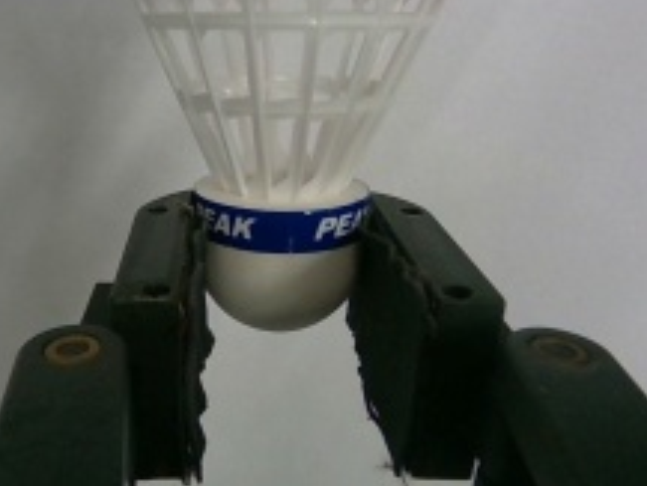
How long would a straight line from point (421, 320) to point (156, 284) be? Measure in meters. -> 0.032 m.
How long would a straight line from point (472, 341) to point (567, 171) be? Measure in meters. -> 0.156 m.
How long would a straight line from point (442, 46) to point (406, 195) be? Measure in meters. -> 0.045 m.
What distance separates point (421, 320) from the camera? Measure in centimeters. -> 7.8 cm.
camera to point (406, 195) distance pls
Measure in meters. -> 0.201 m.
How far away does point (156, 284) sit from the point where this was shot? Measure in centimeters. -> 7.6 cm.
